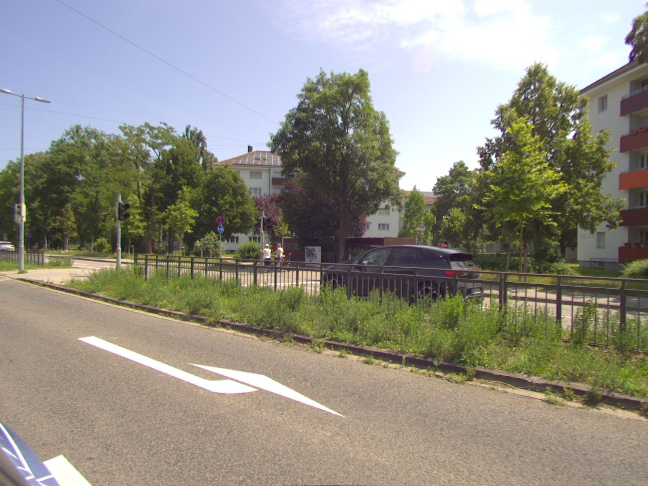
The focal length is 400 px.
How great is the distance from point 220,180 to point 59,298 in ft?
118

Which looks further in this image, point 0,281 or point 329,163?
point 329,163

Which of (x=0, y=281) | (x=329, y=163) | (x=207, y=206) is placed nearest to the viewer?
(x=0, y=281)

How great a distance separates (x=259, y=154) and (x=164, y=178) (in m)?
25.3

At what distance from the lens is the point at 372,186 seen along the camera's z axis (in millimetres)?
28644

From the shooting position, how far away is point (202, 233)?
143ft

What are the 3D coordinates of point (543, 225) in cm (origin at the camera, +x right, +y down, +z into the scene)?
(1264, -95, 2297)

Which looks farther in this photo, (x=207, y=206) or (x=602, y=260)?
(x=207, y=206)

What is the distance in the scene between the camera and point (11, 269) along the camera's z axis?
1781 cm

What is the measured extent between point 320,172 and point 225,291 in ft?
63.2

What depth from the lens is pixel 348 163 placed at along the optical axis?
84.9ft

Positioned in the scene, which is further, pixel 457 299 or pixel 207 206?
pixel 207 206

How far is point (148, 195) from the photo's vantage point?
50216 mm

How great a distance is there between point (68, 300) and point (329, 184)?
20353 mm

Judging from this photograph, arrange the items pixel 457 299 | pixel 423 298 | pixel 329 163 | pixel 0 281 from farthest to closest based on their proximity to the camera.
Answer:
1. pixel 329 163
2. pixel 0 281
3. pixel 423 298
4. pixel 457 299

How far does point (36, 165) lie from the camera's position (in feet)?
207

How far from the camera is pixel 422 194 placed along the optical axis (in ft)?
163

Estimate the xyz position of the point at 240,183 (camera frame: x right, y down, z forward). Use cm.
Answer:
(-905, -633, 4412)

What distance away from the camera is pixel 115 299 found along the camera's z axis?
9.43m

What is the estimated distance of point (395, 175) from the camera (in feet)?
98.8

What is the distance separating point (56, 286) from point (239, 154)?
61.3 meters

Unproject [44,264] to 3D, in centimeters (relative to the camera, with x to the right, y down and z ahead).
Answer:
(-1372, 104, 2015)

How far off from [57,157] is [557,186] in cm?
6886
